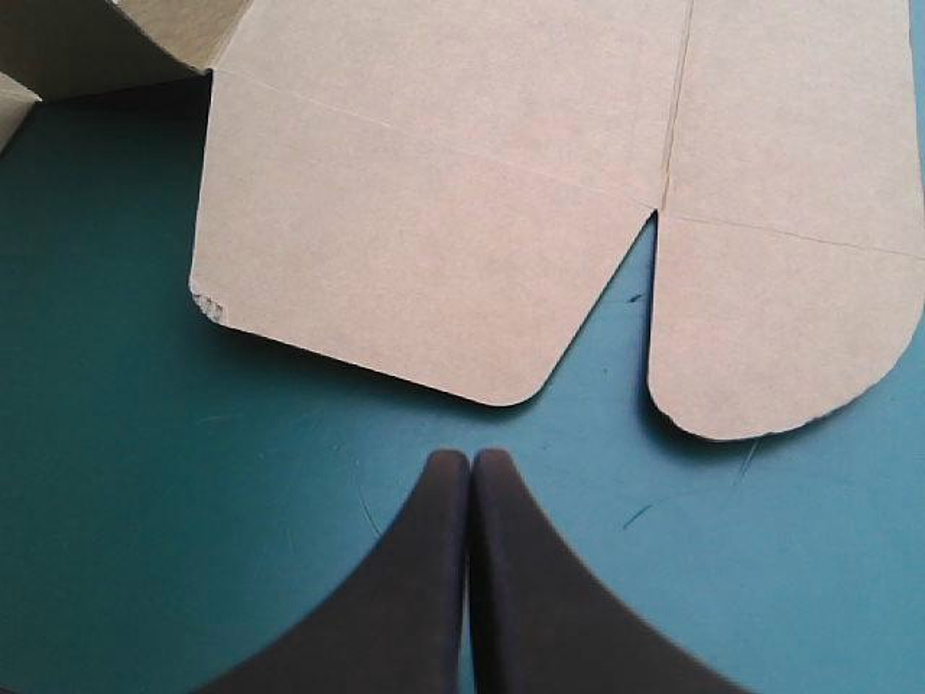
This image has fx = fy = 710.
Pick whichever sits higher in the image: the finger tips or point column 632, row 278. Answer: In the image, point column 632, row 278 appears higher than the finger tips.
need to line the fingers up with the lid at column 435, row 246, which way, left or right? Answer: left
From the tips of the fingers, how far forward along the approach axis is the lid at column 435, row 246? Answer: Close to 6.4 inches.
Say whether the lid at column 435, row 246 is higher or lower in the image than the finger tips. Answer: The lid at column 435, row 246 is higher in the image.
